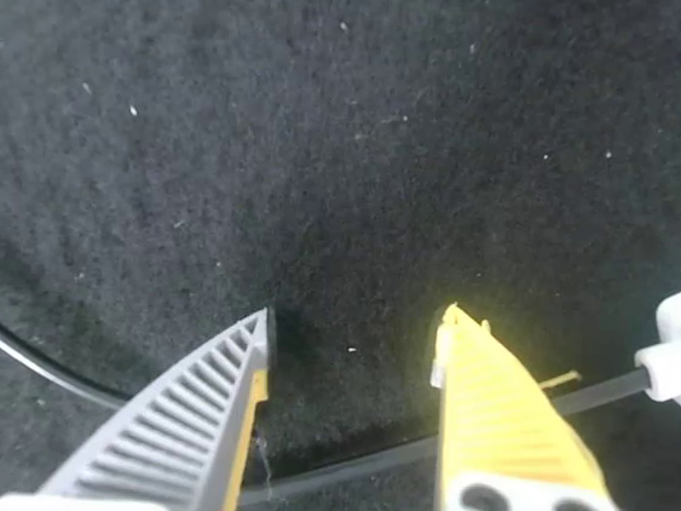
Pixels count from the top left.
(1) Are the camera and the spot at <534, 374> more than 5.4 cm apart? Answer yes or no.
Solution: Yes.
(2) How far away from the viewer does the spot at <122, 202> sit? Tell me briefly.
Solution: 11.4 cm, roughly.
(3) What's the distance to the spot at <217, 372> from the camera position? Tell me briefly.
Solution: About 9.4 cm.
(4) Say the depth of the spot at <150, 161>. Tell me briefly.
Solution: About 11.3 cm.
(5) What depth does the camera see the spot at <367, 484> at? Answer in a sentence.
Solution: I'd say 12.9 cm.
